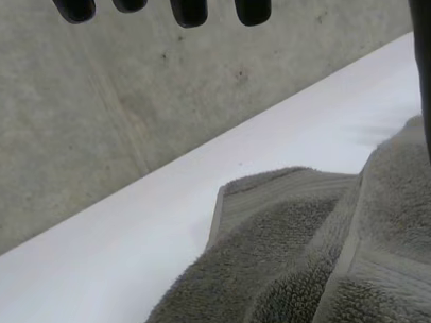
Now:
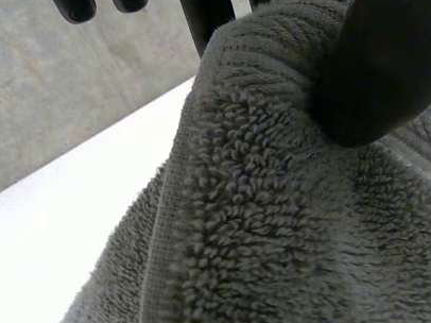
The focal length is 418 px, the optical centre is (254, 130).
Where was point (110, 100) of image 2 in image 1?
[118, 161]
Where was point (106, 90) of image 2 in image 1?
[113, 149]
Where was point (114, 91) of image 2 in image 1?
[122, 151]
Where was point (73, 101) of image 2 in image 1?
[73, 161]
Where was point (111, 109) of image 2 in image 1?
[118, 172]
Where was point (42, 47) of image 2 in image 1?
[42, 95]
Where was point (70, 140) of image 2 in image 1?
[65, 208]
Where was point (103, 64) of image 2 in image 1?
[112, 118]
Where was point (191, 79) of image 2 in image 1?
[214, 138]
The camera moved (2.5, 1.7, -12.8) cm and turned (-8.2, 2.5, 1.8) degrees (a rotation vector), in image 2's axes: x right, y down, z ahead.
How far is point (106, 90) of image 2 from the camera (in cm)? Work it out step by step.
Same point in image 1: (113, 149)
Lens distortion: small
With the camera's turn undone = (113, 149) rotated by (8.2, -2.5, -1.8) degrees = (92, 94)
Parallax in x = 92 - 106 = -14 px
Pixels from centre = 92 - 254 = -162 px
Depth = (focal length * move right - pixels from centre * move ahead) / parallax = (418 * 2.5 - (-162) * (-12.8)) / (-14) = (1045 - 2073.6) / (-14) = -1028.6 / (-14) = 73.5 cm
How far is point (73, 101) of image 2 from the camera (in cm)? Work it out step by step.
Same point in image 1: (73, 161)
Lens distortion: small
With the camera's turn undone = (73, 161) rotated by (8.2, -2.5, -1.8) degrees = (51, 107)
Parallax in x = 51 - 73 = -22 px
Pixels from centre = 51 - 254 = -203 px
Depth = (focal length * move right - pixels from centre * move ahead) / parallax = (418 * 2.5 - (-203) * (-12.8)) / (-22) = (1045 - 2598.4) / (-22) = -1553.4 / (-22) = 70.6 cm
